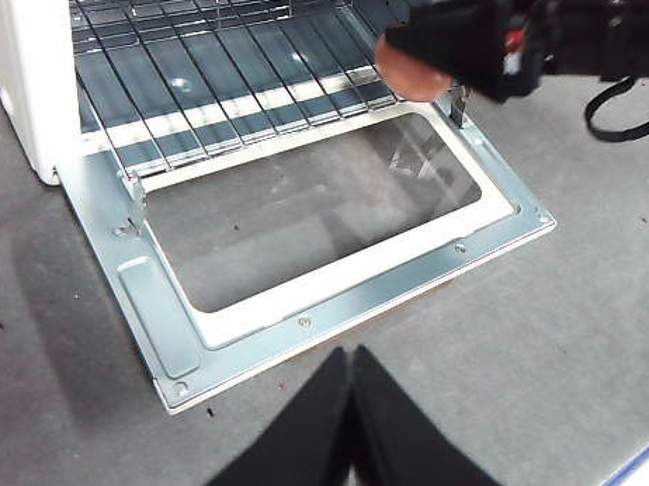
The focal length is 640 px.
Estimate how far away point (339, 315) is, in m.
0.368
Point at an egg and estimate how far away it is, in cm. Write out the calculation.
Position in the image: (409, 69)
Endpoints: (375, 56), (439, 96)
Apparent size = sqrt((439 - 375)^2 + (96 - 56)^2) = 75 px
Physical size: about 4.8 cm
Depth = focal length * physical size / apparent size = 640 * 4.8 / 75 = 41.0 cm
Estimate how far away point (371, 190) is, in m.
0.482
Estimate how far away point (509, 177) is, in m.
0.481
